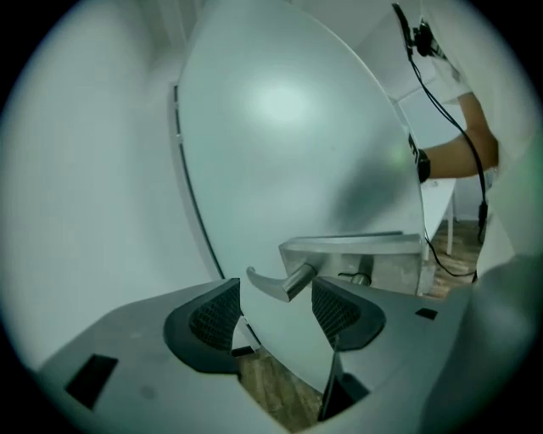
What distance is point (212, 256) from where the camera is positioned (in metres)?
0.744

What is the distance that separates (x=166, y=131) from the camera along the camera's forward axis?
630 mm

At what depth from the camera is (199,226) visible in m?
0.725

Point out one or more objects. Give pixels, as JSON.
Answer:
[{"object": "door", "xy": [297, 128]}, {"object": "metal lever handle", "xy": [280, 284]}]

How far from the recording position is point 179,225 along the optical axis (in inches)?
26.91

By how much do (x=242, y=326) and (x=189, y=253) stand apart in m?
0.649

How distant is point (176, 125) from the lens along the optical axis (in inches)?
25.90

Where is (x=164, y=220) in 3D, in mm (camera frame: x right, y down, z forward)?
(-667, 27, 645)

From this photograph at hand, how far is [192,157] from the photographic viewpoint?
0.707m

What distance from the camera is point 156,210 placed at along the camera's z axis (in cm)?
62.2

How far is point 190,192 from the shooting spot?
2.353 ft

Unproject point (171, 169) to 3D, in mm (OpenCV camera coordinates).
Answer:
(-641, -295, 660)
